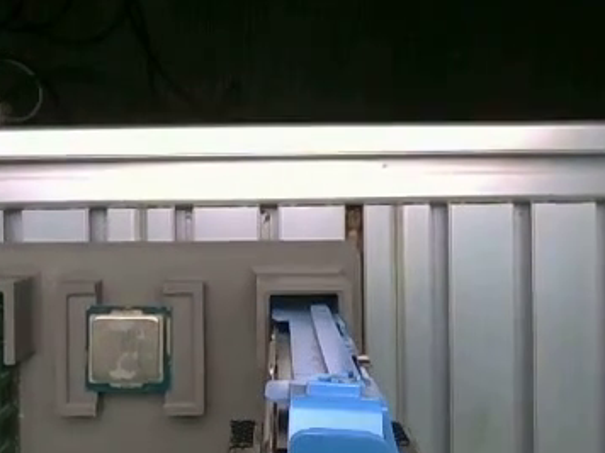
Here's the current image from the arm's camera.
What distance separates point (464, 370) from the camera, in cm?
32.3 cm
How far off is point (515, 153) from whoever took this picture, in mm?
320 mm
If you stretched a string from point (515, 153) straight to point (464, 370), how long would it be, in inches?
4.2 in
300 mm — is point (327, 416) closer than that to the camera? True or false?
true
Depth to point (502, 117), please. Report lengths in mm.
1166 mm
